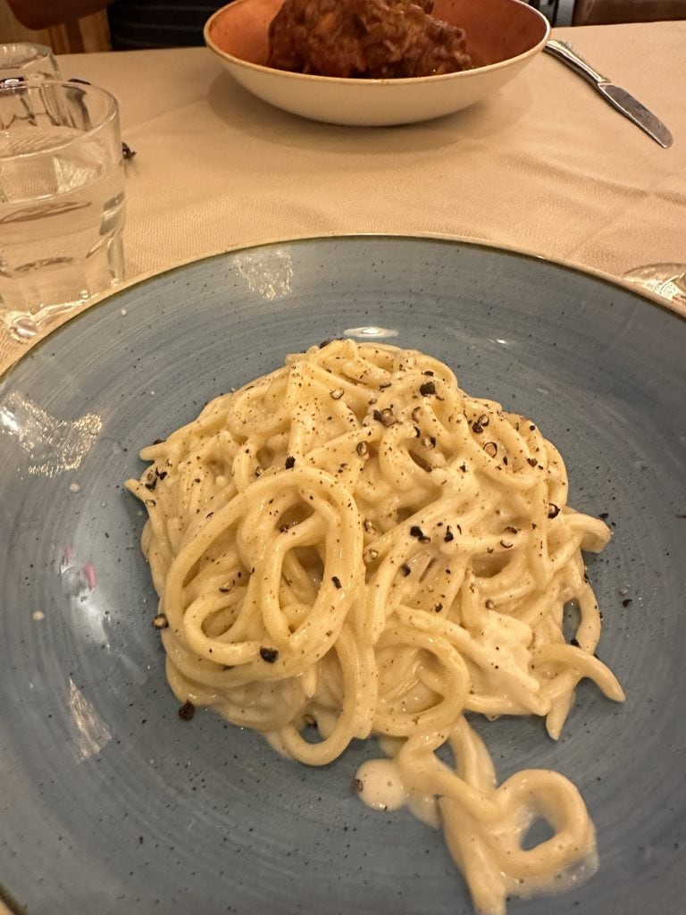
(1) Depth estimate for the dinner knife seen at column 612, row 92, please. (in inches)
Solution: 30.0 in
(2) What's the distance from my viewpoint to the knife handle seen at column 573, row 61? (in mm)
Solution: 801 mm
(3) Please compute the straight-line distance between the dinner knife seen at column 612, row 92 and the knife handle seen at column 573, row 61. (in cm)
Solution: 5.6 cm
